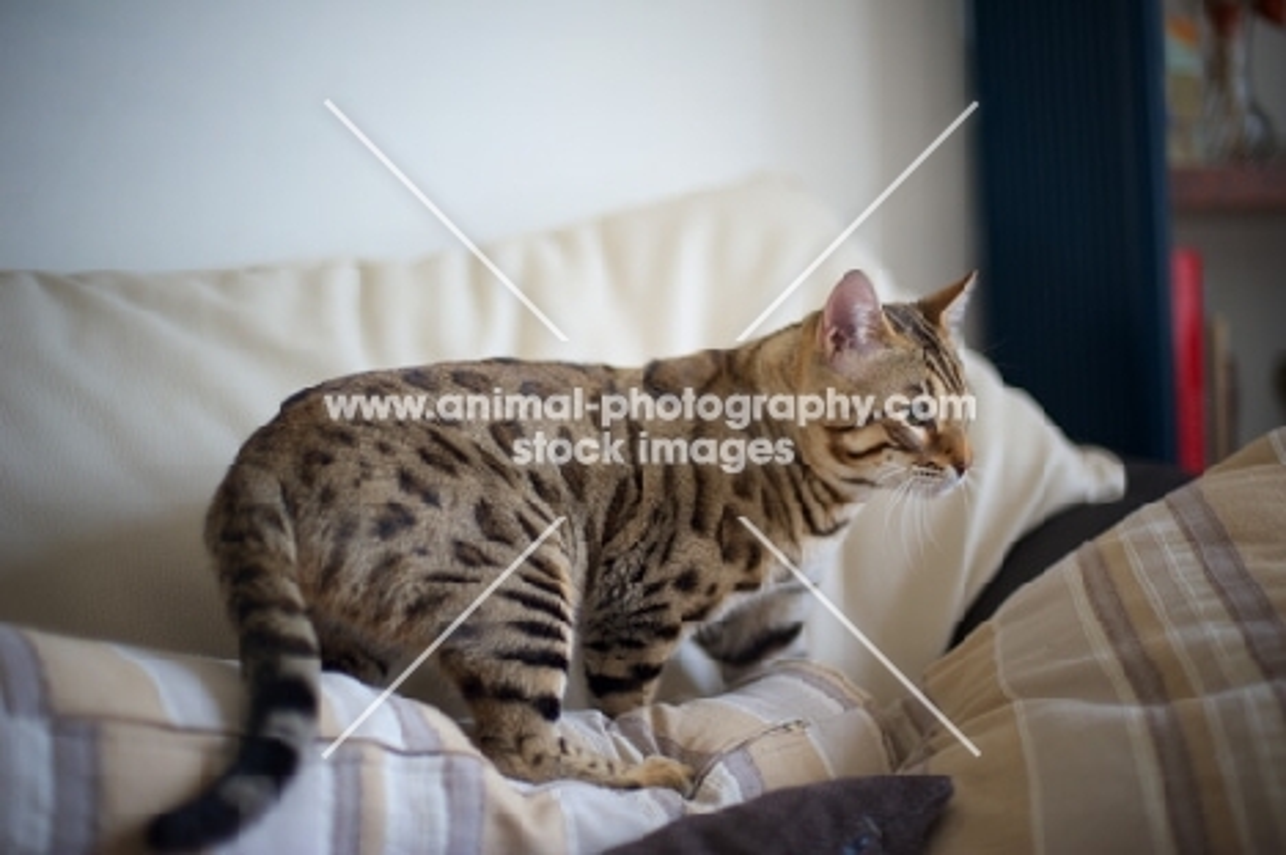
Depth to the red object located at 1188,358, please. roughly 175.2 centimeters
